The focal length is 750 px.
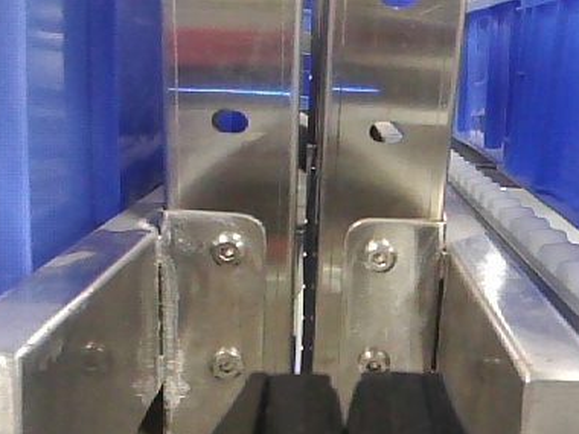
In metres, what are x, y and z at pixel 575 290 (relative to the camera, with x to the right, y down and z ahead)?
(0.121, 0.031, 0.317)

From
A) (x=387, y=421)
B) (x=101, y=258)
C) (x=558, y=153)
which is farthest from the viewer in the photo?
(x=558, y=153)

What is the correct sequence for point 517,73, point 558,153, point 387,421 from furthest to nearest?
point 517,73, point 558,153, point 387,421

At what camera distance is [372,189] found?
0.28 meters

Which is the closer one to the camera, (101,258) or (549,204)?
(101,258)

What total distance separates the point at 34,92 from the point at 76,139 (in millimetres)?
47

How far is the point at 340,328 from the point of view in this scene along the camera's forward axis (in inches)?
11.13

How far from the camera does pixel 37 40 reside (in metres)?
0.23

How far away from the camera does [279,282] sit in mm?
280

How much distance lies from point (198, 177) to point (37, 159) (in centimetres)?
5.5

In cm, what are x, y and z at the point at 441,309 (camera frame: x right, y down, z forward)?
(5.5, 3.4, 27.4)

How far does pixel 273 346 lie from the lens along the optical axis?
11.31 inches

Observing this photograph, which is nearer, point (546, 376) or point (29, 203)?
point (546, 376)

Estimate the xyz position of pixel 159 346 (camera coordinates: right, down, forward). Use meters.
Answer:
(-0.048, 0.048, 0.282)

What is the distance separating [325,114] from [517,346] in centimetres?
12.2

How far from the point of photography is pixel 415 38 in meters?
0.26

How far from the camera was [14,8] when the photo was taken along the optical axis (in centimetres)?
21.2

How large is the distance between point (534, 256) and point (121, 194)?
20.8cm

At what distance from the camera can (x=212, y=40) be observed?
0.25 metres

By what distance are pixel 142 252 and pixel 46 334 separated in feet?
0.27

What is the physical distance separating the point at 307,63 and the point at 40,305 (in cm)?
13.0

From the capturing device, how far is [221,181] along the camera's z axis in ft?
0.89

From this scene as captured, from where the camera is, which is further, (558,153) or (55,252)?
(558,153)
